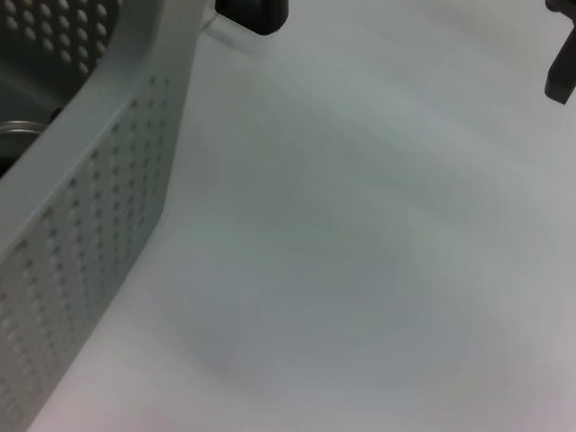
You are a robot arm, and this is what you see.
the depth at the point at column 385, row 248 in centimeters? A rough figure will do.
Measured from the camera, the point at column 385, row 248 is 33 centimetres away.
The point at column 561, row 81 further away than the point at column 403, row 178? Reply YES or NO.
NO.
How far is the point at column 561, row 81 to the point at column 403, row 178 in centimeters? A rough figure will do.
The 3D distance between the point at column 561, row 81 and the point at column 403, row 178 comes to 15 centimetres.
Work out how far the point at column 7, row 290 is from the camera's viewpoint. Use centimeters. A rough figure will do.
The depth of the point at column 7, row 290 is 15 centimetres.
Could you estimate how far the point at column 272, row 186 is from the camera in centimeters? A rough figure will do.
From the lens, the point at column 272, row 186 is about 33 centimetres away.
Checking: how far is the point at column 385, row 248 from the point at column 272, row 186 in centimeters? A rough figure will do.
Between the point at column 385, row 248 and the point at column 272, row 186, the distance is 7 centimetres.
